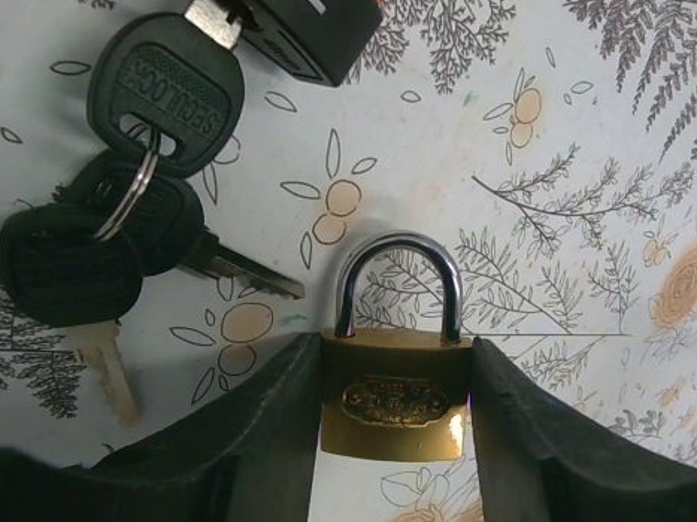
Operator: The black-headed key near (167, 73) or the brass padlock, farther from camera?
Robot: brass padlock
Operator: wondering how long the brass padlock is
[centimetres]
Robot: 6
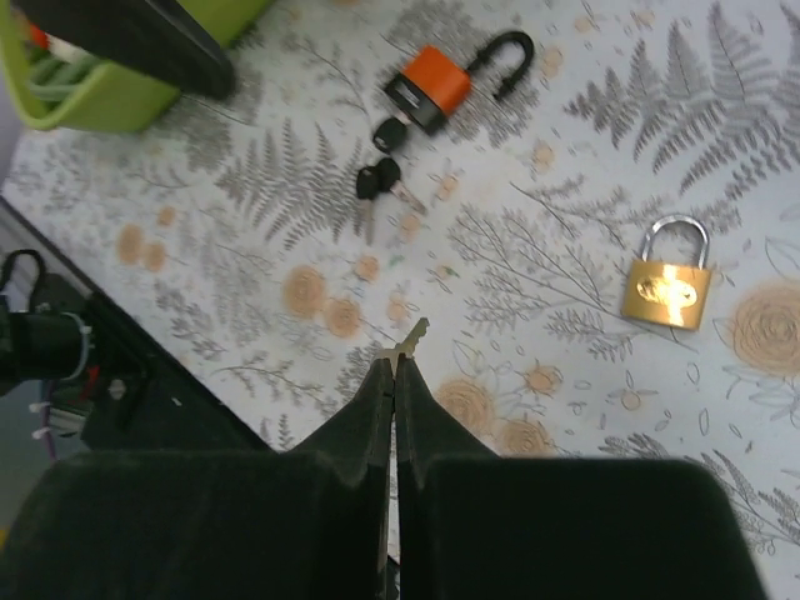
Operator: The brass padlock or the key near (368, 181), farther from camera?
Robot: key
